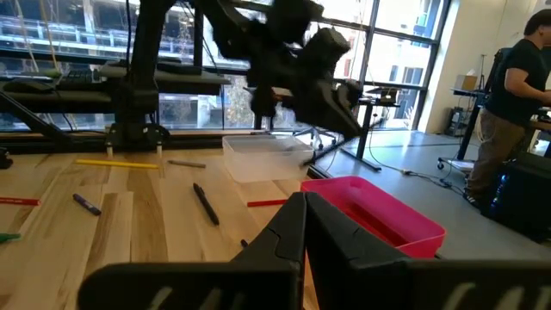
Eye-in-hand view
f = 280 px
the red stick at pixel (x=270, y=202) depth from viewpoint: 19.9 in
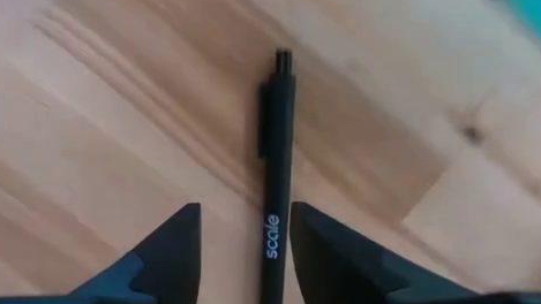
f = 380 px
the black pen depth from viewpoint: 5.8 in
